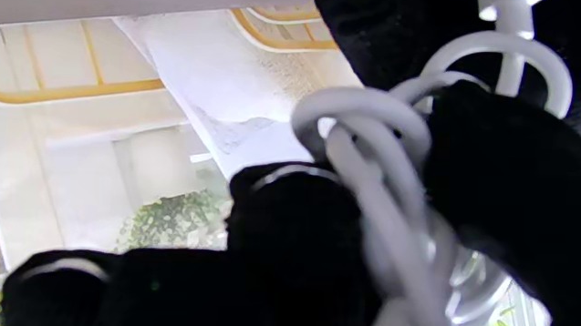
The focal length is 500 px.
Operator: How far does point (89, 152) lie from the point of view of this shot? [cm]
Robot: 44.3 cm
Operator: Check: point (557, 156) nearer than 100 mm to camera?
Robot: Yes
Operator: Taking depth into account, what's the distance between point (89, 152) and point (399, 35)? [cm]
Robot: 37.4 cm
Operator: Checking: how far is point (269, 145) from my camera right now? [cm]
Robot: 56.2 cm
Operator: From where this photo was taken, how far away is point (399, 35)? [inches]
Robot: 5.3 in
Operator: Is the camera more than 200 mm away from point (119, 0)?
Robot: Yes
